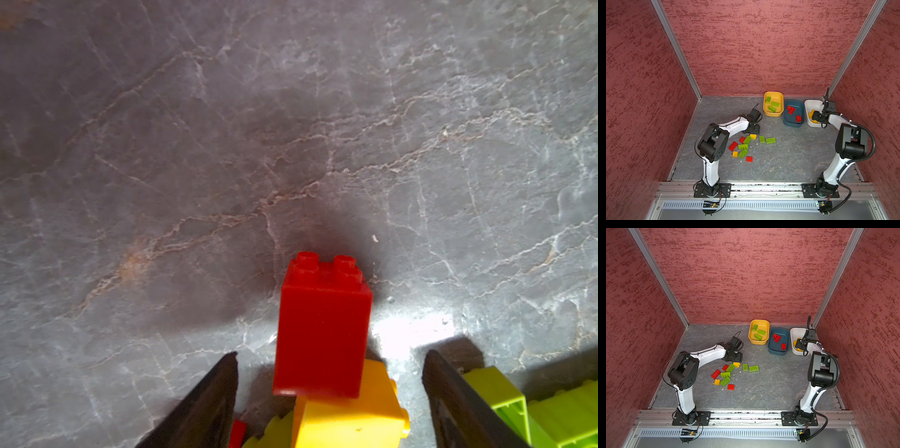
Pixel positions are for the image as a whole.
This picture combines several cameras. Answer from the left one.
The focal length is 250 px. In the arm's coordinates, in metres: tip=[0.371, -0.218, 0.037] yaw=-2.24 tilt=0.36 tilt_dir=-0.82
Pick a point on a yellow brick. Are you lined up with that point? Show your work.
Yellow brick: pixel (348, 419)
Going straight down, the gripper lands at: (329, 368)
Gap right in the image ≈ 0.007 m
Gap up in the image ≈ -0.017 m
Image right, in the arm's axes = (cos(yaw), sin(yaw)) = (cos(-2.24), sin(-2.24)) = (-0.620, -0.784)
Image up, in the arm's axes = (-sin(yaw), cos(yaw)) = (0.784, -0.620)
Move = gap right × image right + gap up × image up = 0.007 × (-0.620, -0.784) + (-0.017) × (0.784, -0.620) = (-0.018, 0.005) m
New position = tip + move = (0.371, -0.218) + (-0.018, 0.005) = (0.353, -0.213) m
Length of the move = √((-0.018)² + 0.005²) = 0.019 m
Lined up (within 0.02 m)? 0.019 < 0.02, so yes
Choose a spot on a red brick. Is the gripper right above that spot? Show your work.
Red brick: pixel (323, 330)
Going straight down, the gripper lands at: (329, 368)
Gap right in the image ≈ -0.002 m
Gap up in the image ≈ 0.016 m
Image right, in the arm's axes = (cos(yaw), sin(yaw)) = (cos(-2.24), sin(-2.24)) = (-0.620, -0.784)
Image up, in the arm's axes = (-sin(yaw), cos(yaw)) = (0.784, -0.620)
Move = gap right × image right + gap up × image up = -0.002 × (-0.620, -0.784) + 0.016 × (0.784, -0.620) = (0.014, -0.008) m
New position = tip + move = (0.371, -0.218) + (0.014, -0.008) = (0.385, -0.226) m
Length of the move = √(0.014² + (-0.008)²) = 0.016 m
Lined up (within 0.02 m)? 0.016 < 0.02, so yes
